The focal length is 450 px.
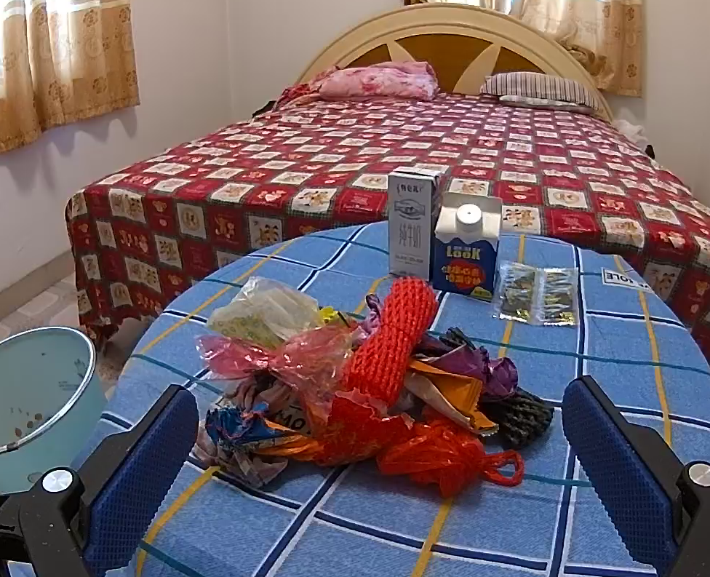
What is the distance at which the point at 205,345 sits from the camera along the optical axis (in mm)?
303

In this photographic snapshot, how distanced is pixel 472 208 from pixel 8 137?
1.861m

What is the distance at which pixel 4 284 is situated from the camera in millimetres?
1541

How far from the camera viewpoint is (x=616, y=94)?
2.118 metres

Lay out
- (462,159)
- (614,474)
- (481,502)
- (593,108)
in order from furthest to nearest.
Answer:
1. (593,108)
2. (462,159)
3. (481,502)
4. (614,474)

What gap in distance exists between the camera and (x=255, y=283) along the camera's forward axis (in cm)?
32.2

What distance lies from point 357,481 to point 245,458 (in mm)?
78

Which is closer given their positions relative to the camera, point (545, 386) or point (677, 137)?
point (545, 386)

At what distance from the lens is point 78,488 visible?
0.065 meters

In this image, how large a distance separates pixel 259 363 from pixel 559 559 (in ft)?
0.764

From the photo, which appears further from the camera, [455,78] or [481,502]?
[455,78]

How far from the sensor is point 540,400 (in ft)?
1.036

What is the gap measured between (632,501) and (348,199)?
0.785 metres

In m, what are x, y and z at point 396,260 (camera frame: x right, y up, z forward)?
(0.050, 0.034, 0.548)

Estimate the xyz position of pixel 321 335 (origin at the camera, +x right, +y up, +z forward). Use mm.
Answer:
(-23, -33, 315)

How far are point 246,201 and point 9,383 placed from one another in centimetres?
57.0

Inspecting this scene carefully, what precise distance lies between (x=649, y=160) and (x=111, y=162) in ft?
7.894

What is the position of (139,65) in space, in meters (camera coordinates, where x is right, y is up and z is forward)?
(-1.198, 1.193, 2.032)

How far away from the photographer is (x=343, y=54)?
2.497 meters

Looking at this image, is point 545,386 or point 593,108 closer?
point 545,386

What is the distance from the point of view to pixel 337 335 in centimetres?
32.0

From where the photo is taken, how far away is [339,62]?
2525mm

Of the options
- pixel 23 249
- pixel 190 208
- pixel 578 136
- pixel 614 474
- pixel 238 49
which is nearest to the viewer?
pixel 614 474
